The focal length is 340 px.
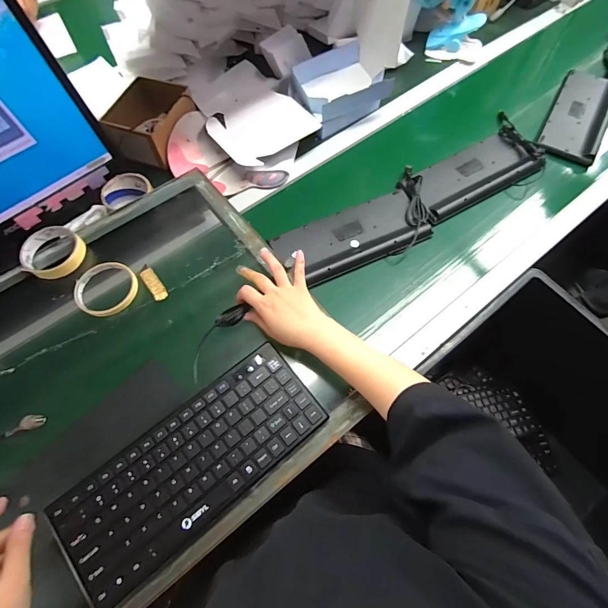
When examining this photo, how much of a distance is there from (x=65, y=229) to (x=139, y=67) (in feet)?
1.501

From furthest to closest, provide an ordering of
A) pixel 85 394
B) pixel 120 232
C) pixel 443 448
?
1. pixel 85 394
2. pixel 120 232
3. pixel 443 448

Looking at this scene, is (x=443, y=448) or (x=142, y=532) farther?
(x=142, y=532)

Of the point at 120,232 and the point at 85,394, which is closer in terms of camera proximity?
the point at 120,232

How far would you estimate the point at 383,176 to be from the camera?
1.008 meters

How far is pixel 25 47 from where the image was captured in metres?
0.483

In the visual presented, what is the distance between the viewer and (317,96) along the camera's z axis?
2.349ft

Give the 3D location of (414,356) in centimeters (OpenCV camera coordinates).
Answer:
(18.1, 8.7, 54.7)

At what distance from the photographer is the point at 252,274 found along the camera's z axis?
0.461m

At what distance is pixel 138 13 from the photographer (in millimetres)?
776

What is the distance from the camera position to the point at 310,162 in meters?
0.743

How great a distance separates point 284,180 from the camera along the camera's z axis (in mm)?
716

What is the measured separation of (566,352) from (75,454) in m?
1.008

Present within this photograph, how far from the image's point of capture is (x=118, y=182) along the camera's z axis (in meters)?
0.623

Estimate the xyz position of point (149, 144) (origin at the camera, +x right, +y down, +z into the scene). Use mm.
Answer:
(-307, -318, 682)

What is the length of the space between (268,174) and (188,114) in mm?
219

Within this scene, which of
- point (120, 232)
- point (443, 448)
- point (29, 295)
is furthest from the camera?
point (120, 232)

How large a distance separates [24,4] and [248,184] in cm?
84.4

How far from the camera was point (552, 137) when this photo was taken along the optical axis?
736 millimetres

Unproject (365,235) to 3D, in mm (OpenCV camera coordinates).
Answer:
(119, -132, 650)

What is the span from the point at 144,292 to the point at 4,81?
34.8 centimetres

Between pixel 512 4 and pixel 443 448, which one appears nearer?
pixel 443 448

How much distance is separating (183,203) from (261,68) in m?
0.482
